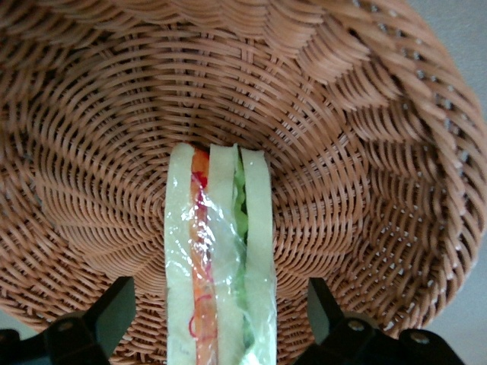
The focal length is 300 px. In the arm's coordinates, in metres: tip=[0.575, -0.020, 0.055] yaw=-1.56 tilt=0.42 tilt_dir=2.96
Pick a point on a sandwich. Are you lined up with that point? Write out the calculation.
Sandwich: pixel (221, 282)
Going straight down, the gripper lands at: (223, 280)
Offset right in the picture ≈ 0.003 m
Offset up in the picture ≈ 0.026 m
Picture right, in the arm's axes = (cos(yaw), sin(yaw)) = (cos(-1.56), sin(-1.56)) = (0.011, -1.000)
Picture up, in the arm's axes = (-sin(yaw), cos(yaw)) = (1.000, 0.011)
Move = offset right × picture right + offset up × picture up = 0.003 × (0.011, -1.000) + 0.026 × (1.000, 0.011) = (0.026, -0.003) m
New position = tip + move = (0.575, -0.020) + (0.026, -0.003) = (0.601, -0.023) m
Length of the move = √(0.026² + (-0.003)²) = 0.026 m
Lined up (within 0.02 m)? 0.026 ≥ 0.02, so no
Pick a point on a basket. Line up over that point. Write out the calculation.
Basket: pixel (365, 152)
Going straight down, the gripper lands at: (223, 280)
Offset right in the picture ≈ 0.074 m
Offset up in the picture ≈ 0.062 m
Picture right, in the arm's axes = (cos(yaw), sin(yaw)) = (cos(-1.56), sin(-1.56)) = (0.011, -1.000)
Picture up, in the arm's axes = (-sin(yaw), cos(yaw)) = (1.000, 0.011)
Move = offset right × picture right + offset up × picture up = 0.074 × (0.011, -1.000) + 0.062 × (1.000, 0.011) = (0.063, -0.073) m
New position = tip + move = (0.575, -0.020) + (0.063, -0.073) = (0.638, -0.093) m
Length of the move = √(0.063² + (-0.073)²) = 0.096 m
Lined up before moving (within 0.02 m)? 0.096 ≥ 0.02, so no
